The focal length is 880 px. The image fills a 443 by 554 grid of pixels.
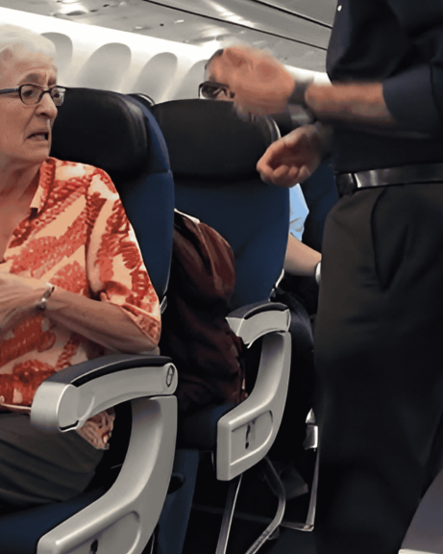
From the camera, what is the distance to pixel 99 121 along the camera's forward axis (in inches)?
82.7

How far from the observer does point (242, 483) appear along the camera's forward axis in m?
3.20

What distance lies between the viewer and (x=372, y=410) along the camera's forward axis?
170cm

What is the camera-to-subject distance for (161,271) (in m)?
2.08

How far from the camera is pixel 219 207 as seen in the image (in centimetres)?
273

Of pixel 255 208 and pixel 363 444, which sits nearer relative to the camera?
pixel 363 444

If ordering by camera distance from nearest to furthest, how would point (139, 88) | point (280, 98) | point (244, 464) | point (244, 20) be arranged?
point (280, 98) → point (244, 464) → point (244, 20) → point (139, 88)

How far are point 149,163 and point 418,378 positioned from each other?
82cm

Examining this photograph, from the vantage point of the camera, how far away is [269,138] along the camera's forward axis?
268 centimetres

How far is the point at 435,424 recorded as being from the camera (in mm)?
1706

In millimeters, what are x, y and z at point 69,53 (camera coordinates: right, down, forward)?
(-1279, -1886, 7259)

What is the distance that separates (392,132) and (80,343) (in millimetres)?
762

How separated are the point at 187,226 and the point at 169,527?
0.78 meters

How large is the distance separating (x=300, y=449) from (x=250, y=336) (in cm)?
112

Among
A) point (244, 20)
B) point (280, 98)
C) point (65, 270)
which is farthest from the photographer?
point (244, 20)

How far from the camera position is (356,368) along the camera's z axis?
169 centimetres

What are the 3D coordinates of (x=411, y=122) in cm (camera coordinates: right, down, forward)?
(32, -26, 151)

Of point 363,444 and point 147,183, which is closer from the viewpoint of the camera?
point 363,444

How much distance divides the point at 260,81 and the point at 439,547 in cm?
83

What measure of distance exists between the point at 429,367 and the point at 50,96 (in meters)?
1.01

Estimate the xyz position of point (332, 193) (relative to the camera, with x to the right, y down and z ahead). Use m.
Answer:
(0.41, -0.31, 3.29)

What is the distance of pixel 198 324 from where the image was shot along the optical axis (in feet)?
7.58

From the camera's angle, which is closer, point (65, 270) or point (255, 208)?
point (65, 270)
